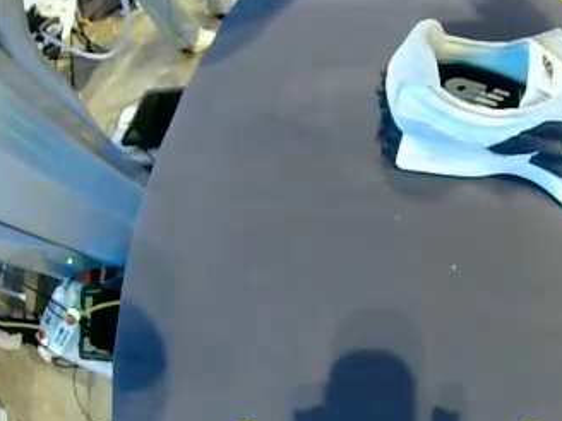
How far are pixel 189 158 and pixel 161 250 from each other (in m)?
0.096

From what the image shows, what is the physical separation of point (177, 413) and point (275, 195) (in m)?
0.211

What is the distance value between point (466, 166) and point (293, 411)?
24.3 centimetres

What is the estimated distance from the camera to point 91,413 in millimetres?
1163

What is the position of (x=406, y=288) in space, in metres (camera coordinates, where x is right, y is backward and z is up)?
(0.096, -0.259, -0.059)

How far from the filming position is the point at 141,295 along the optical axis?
328 millimetres

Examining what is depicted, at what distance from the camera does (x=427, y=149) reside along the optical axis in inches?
10.57

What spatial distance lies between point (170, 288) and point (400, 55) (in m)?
0.267

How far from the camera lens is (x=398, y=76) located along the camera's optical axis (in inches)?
9.04

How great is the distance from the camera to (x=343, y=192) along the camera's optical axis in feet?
0.994

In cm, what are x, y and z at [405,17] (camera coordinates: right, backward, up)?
(12.3, -37.0, 23.7)

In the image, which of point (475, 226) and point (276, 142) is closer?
point (475, 226)

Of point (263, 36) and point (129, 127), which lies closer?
point (263, 36)

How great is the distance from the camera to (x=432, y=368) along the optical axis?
23.1cm

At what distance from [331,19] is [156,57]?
164.5 cm

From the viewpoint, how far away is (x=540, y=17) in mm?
332

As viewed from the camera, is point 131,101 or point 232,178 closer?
point 232,178

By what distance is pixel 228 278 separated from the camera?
1.002 ft

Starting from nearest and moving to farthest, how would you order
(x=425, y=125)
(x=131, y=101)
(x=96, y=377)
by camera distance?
(x=425, y=125), (x=96, y=377), (x=131, y=101)

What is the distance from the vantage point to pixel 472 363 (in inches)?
8.79

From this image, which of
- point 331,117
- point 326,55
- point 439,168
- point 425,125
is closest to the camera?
point 425,125

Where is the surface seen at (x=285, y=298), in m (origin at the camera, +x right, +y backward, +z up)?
(0.003, -0.284, -0.070)

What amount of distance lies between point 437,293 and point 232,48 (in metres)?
0.364
